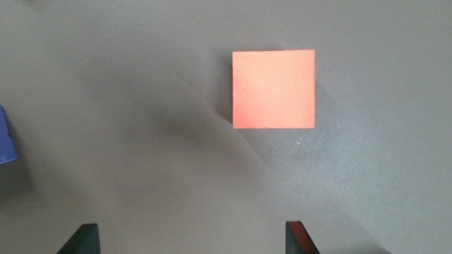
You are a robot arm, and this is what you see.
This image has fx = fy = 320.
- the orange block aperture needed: 0.061 metres
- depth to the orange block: 0.239 metres
